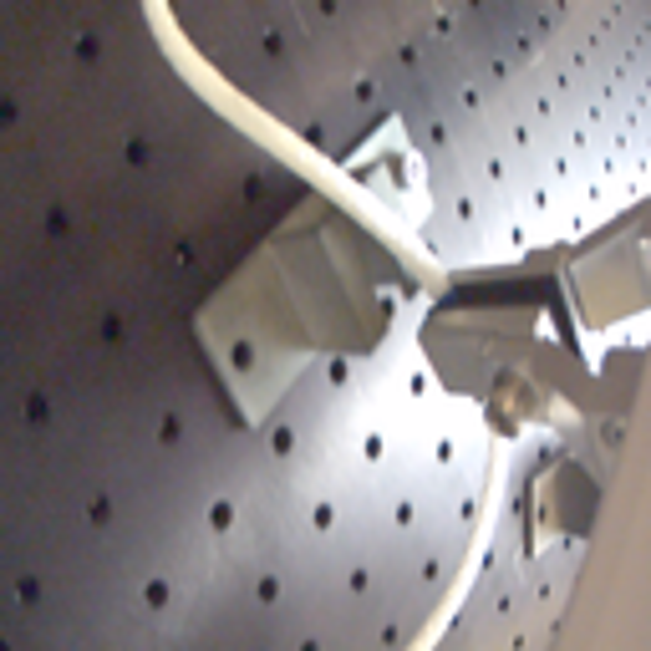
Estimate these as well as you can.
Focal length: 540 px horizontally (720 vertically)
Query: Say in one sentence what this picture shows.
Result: It shows a close, slightly blurry view of metal brackets and pale cables on a metal surface dotted with rows of holes.
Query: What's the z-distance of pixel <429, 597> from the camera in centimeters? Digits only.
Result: 19.1
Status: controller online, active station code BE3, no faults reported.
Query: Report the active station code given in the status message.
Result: The active station code is BE3.
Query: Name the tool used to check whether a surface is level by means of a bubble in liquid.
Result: A spirit level
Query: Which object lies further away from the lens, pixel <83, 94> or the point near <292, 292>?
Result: point near <292, 292>
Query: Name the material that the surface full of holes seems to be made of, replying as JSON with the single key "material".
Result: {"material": "metal"}
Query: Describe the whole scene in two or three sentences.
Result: A grey metal surface with a regular grid of dark holes fills most of the view, with bright light reflecting off it toward the right. An angular metal bracket sits near the middle, and more metal parts are grouped on the right. Pale cables run from the top and bottom edges toward those parts.
